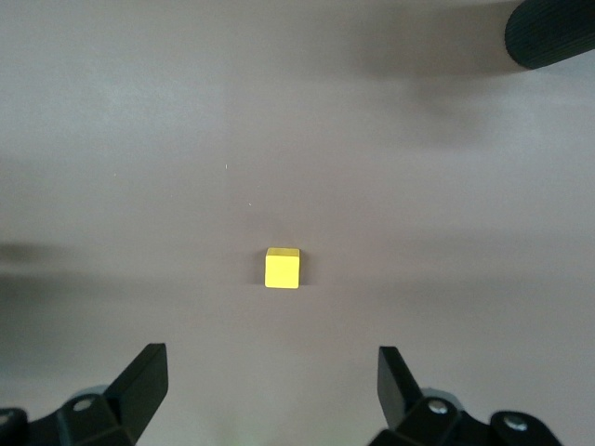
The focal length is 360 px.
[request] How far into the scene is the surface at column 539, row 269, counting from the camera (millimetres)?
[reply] Approx. 579 mm.
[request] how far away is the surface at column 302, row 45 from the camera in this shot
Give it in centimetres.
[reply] Approx. 51.5 cm.
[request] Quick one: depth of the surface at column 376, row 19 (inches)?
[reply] Approx. 20.0 in.
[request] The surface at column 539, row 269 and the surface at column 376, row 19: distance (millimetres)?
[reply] Approx. 466 mm.
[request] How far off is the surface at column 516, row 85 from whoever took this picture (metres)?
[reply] Approx. 0.523 m.
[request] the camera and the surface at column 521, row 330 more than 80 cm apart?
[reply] Nope.
